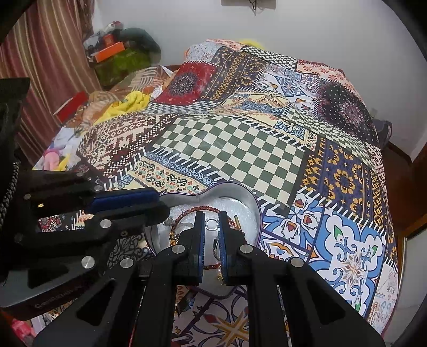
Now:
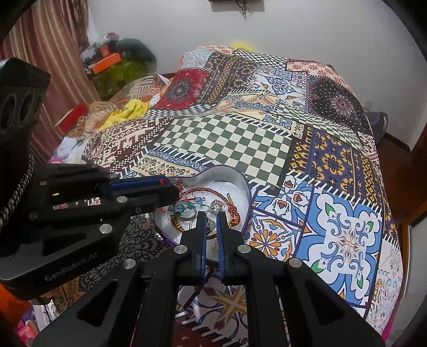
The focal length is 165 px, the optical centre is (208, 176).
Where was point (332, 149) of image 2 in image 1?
[344, 165]
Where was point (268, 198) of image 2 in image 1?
[277, 219]
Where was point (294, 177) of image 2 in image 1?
[305, 195]
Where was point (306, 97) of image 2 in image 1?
[316, 101]
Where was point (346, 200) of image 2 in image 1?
[354, 222]
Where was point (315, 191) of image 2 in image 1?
[326, 212]
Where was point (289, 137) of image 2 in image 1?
[302, 148]
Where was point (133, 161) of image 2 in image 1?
[129, 163]
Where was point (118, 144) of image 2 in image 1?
[113, 142]
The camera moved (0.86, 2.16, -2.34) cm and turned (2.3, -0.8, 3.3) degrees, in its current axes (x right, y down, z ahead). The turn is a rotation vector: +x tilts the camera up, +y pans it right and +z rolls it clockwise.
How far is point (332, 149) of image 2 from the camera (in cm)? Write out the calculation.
Match in image 1: (344, 165)
Lens distortion: too large to triangulate
Estimated depth ≈ 21.1 cm
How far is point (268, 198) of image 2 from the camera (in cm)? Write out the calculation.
Match in image 1: (277, 219)
Lens distortion: too large to triangulate
Estimated depth ≈ 18.0 cm
